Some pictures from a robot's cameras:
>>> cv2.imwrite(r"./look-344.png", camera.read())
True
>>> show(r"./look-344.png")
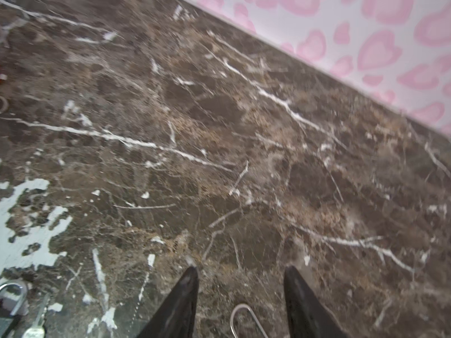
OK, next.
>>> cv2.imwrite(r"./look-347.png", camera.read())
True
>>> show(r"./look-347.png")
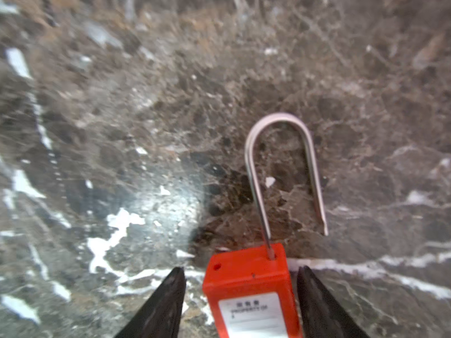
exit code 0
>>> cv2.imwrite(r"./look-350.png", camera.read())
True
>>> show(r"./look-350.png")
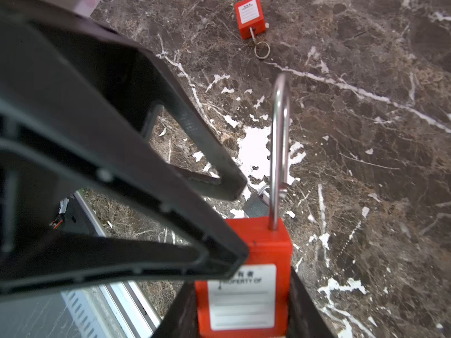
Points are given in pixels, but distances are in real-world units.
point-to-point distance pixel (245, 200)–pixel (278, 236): 20 cm
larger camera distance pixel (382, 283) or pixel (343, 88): pixel (343, 88)
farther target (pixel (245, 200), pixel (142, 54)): pixel (245, 200)
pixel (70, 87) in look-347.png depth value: 9 cm
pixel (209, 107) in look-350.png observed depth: 31 cm
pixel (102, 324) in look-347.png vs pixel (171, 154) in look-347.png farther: pixel (102, 324) in look-347.png
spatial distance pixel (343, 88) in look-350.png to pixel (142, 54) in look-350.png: 25 cm
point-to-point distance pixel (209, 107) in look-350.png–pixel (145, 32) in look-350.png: 21 cm
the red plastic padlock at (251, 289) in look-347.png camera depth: 8 cm
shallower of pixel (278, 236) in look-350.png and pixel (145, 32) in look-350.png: pixel (278, 236) in look-350.png
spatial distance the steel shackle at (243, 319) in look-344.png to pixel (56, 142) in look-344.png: 29 cm
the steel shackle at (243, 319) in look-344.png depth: 21 cm
